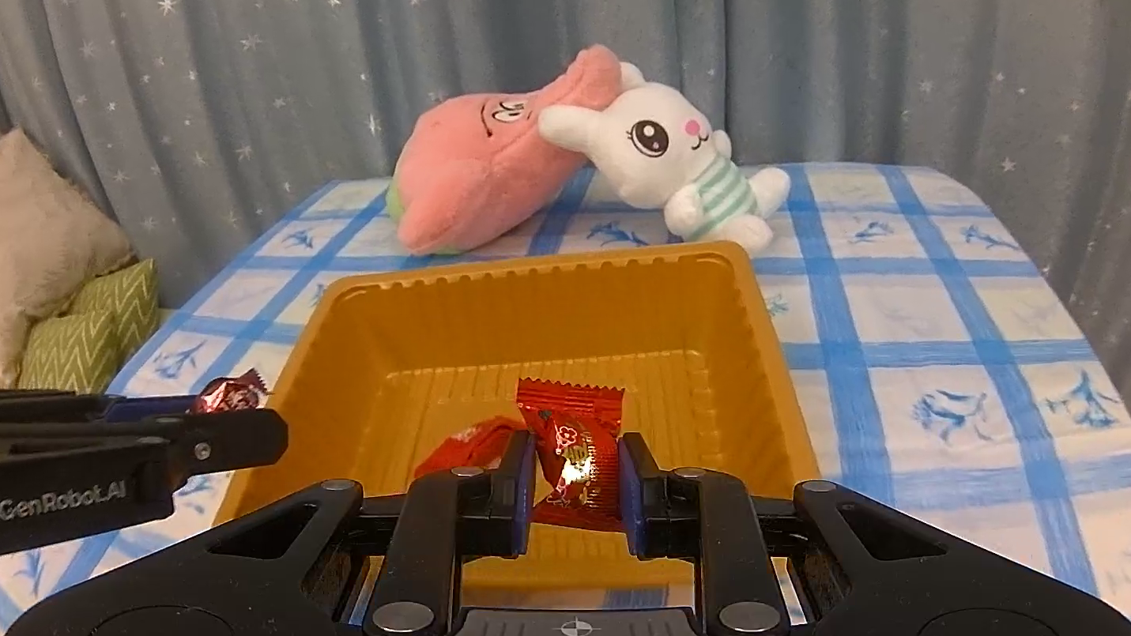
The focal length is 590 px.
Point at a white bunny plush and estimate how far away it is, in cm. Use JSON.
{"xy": [671, 152], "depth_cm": 41.2}
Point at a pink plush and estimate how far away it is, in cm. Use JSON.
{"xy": [482, 169], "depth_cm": 46.1}
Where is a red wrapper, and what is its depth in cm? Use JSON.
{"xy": [471, 442], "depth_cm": 30.0}
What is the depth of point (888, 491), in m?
0.272
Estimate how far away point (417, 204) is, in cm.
44.5
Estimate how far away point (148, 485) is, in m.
0.102
